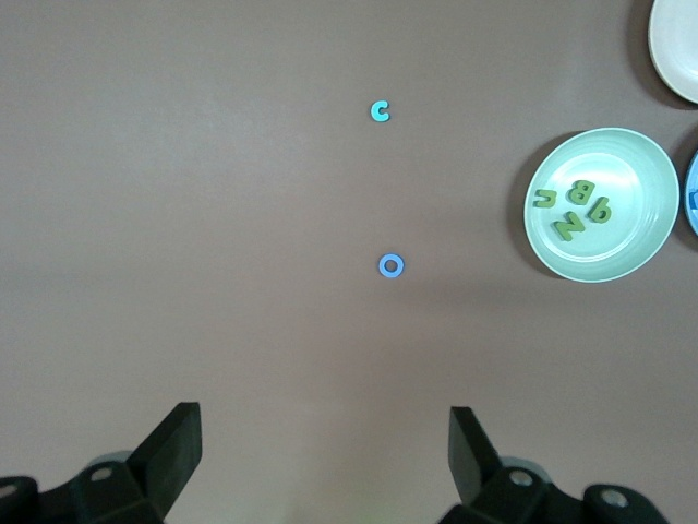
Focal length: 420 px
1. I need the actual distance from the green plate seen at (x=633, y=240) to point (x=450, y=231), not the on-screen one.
24.4 cm
